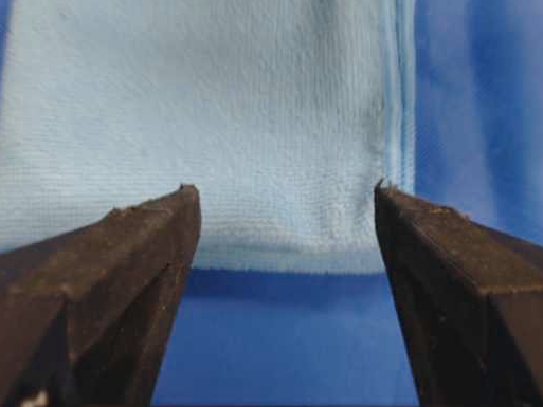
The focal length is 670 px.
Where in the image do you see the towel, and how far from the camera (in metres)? 198,89, 0.224 m
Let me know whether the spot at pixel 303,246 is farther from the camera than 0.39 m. No
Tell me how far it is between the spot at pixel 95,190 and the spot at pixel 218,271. 0.046 m
